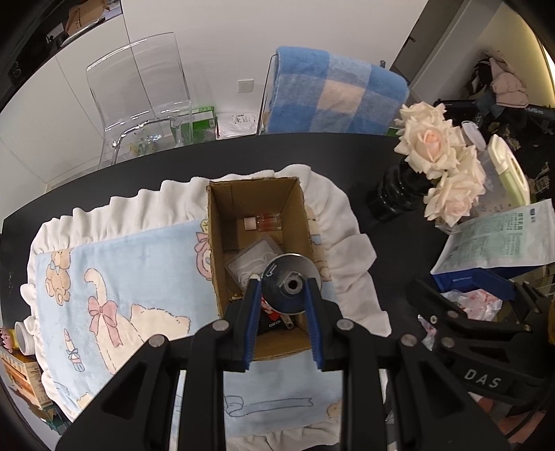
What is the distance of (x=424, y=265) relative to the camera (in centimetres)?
40.4

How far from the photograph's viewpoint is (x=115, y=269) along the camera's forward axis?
0.998 feet

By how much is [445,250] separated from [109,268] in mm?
741

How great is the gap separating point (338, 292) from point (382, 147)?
15.41 inches

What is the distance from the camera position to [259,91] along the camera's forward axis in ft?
3.504

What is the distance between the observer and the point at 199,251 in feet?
1.120

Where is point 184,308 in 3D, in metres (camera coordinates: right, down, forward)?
(-0.162, 0.131, 0.309)

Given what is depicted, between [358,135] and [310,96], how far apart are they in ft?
0.600

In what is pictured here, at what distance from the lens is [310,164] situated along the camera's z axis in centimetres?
43.3

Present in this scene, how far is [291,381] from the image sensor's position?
0.293 metres

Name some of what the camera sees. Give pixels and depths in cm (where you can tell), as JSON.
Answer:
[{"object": "clear chair", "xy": [139, 90]}, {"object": "black table", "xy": [347, 156], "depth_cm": 45.7}, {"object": "frilled blue cartoon blanket", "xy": [132, 264], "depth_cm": 31.3}, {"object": "clear plastic case", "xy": [255, 257]}, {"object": "hex hub", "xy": [295, 269], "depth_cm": 13.0}, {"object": "open cardboard box", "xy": [250, 194], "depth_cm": 27.3}]

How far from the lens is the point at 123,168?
1.219ft

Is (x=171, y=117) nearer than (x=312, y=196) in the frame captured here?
No

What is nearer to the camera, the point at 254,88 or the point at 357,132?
the point at 357,132

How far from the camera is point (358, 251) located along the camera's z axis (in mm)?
351

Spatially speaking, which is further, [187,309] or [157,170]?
[157,170]

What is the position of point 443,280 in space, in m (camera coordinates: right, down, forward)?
(0.372, 0.119, 0.379)

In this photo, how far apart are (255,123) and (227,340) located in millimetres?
1292
